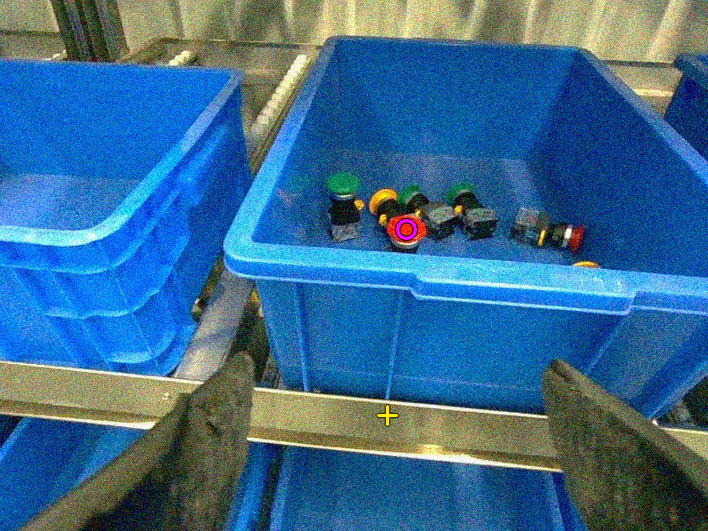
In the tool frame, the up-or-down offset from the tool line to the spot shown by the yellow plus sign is 0.201 m down.
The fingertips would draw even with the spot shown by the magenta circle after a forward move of 0.372 m.
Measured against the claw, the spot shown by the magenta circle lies right.
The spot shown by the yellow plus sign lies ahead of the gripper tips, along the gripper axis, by 0.167 m.
